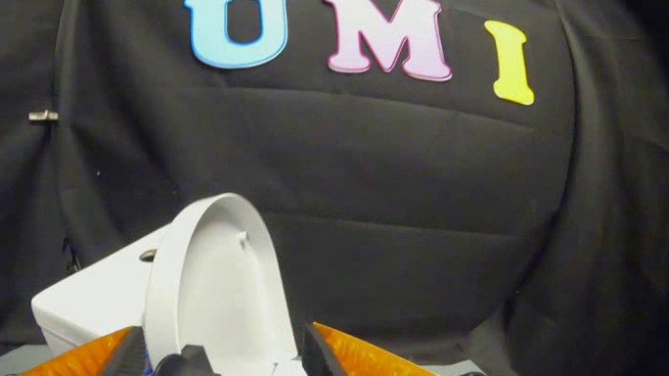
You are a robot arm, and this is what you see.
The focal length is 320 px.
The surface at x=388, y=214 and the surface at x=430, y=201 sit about 123 millimetres from each other.
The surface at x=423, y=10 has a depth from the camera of 776 millimetres.
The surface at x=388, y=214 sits 835 millimetres from the camera.
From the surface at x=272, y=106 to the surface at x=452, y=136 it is 477 millimetres.
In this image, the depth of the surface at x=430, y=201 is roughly 834 millimetres.
